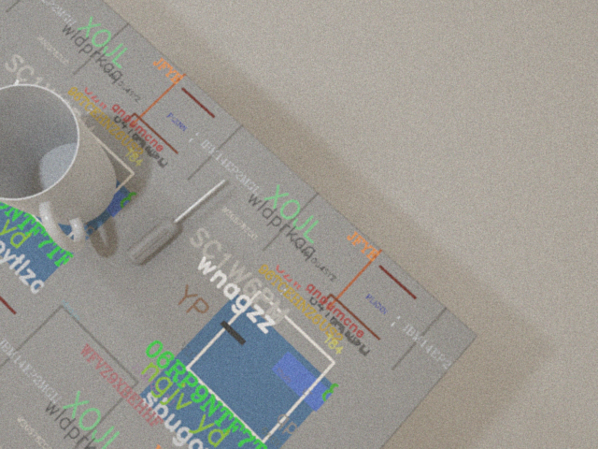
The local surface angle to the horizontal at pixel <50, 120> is 87 degrees.
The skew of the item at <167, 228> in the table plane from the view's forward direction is 48 degrees.
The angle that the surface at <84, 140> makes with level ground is 89 degrees.
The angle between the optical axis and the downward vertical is 12 degrees.
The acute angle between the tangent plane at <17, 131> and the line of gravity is 3 degrees.
